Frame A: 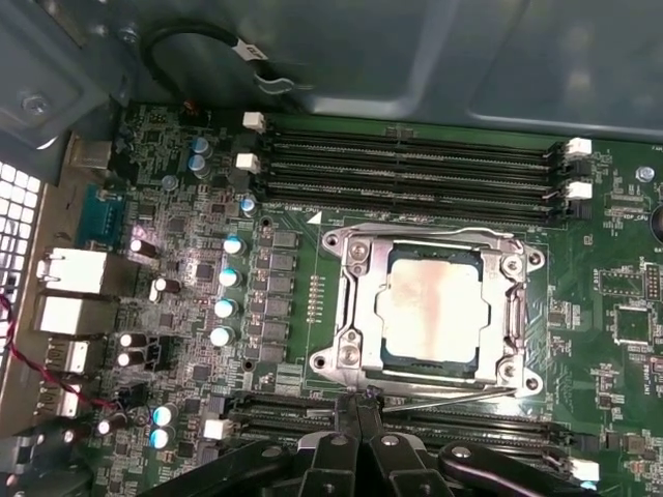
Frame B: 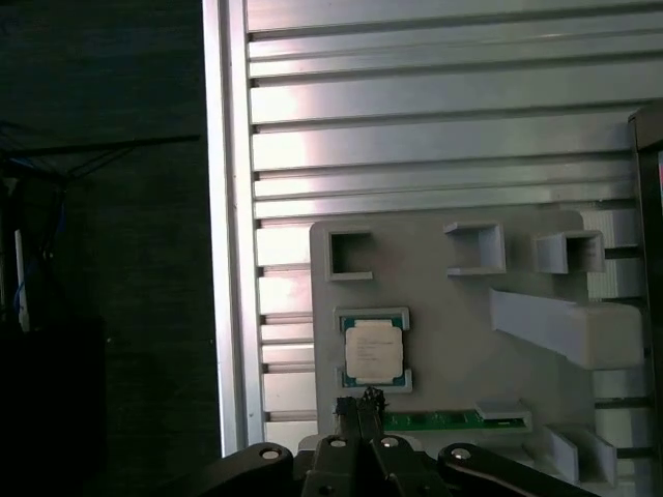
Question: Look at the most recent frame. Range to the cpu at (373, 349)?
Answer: Roughly 31.1 centimeters

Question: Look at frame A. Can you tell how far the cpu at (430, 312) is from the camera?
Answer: Roughly 18.1 centimeters

